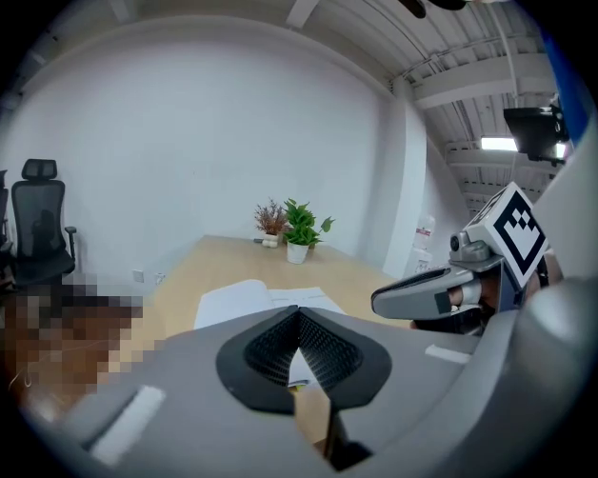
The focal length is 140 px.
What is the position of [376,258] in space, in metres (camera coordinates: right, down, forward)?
(0.814, 0.207, 1.400)

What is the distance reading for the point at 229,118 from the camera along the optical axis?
2.408 ft

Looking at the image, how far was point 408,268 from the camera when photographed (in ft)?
5.40

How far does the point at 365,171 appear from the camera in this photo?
127.1 cm

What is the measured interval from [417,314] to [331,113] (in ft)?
4.82

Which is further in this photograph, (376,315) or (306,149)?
(306,149)

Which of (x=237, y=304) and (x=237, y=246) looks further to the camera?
(x=237, y=246)

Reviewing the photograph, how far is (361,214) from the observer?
4.487 ft

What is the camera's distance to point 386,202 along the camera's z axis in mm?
1342

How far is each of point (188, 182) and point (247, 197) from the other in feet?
1.35

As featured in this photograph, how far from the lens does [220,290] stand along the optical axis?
0.33m

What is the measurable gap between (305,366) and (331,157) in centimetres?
130.3

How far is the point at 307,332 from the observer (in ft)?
0.29

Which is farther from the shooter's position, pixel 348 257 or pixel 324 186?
pixel 324 186

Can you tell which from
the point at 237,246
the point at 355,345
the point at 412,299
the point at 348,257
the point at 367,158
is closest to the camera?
the point at 355,345

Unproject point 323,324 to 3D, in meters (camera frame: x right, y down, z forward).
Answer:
(0.014, 0.049, 0.076)

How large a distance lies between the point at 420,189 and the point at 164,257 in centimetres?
254.0

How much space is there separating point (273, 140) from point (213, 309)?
106.4 cm

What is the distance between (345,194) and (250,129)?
3.055 ft

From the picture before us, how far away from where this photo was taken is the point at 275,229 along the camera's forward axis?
850mm

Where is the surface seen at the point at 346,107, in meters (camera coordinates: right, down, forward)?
(0.451, -1.234, 1.021)

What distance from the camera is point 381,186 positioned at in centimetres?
138.6

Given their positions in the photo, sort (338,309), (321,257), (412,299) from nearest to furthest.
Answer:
(412,299), (338,309), (321,257)
